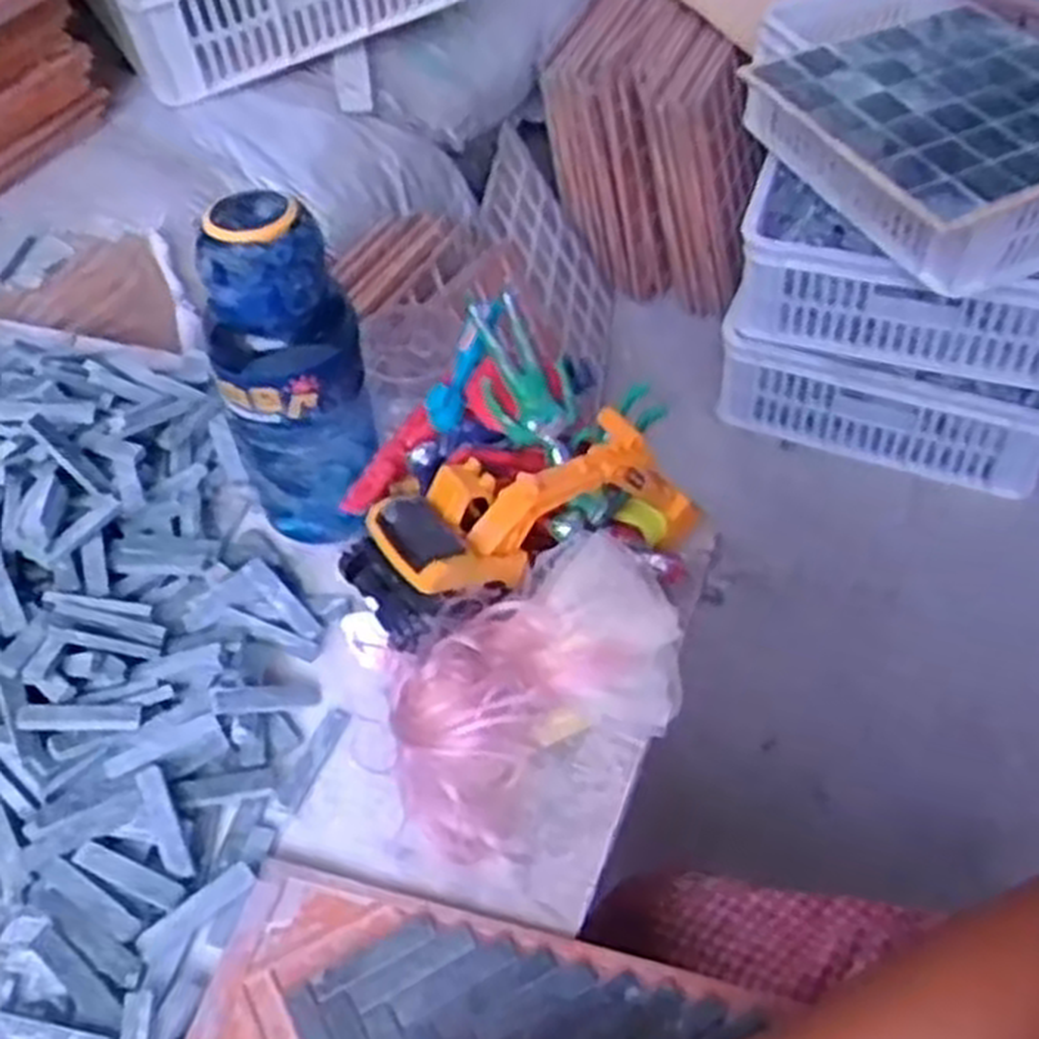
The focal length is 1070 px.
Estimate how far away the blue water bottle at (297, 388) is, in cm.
66.8
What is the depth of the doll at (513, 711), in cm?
58.0
